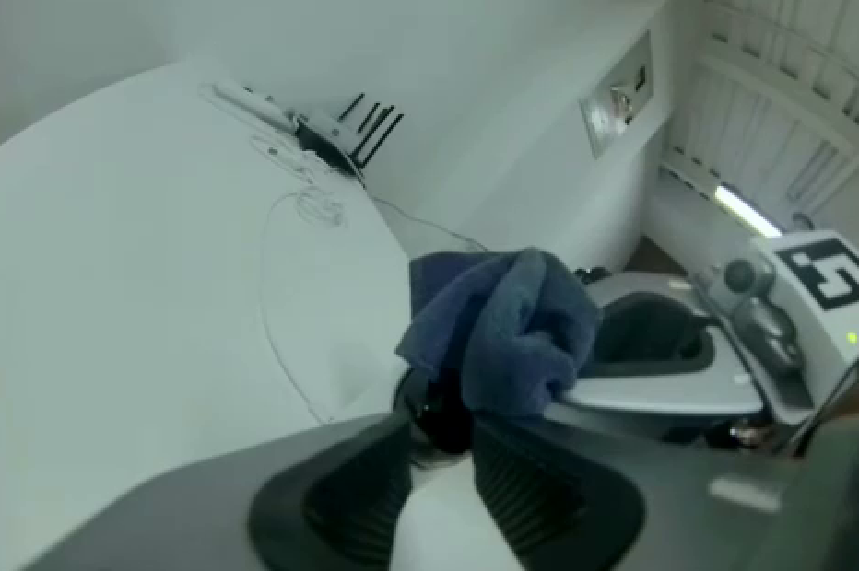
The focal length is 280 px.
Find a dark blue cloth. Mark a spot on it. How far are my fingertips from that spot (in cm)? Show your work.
Where the fingertips would meet: at (447, 404), depth ~ 11.0 cm
Dark blue cloth: at (511, 325), depth ~ 8.5 cm
Ahead = object depth - fingertip depth = 8.5 - 11.0 = -2.5 cm
Right of the fingertips ~ 1.8 cm
Down from the fingertips ~ -3.8 cm
Distance = sqrt(ahead**2 + right**2 + down**2) = sqrt((-2.5)**2 + 1.8**2 + (-3.8)**2) = 4.9 cm
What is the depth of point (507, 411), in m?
0.083
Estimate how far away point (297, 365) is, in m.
0.201
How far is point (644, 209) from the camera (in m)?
2.770
